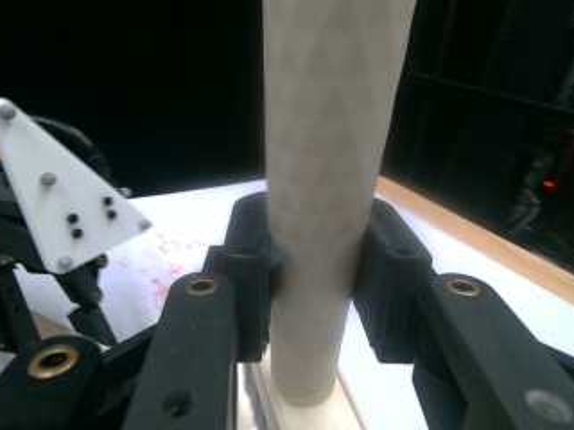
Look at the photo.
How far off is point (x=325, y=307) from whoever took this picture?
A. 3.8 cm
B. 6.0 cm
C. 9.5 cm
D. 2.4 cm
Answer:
C.
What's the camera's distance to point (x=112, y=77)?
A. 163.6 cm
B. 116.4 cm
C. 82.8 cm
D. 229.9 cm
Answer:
C.
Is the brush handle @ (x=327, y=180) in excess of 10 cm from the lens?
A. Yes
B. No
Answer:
B.
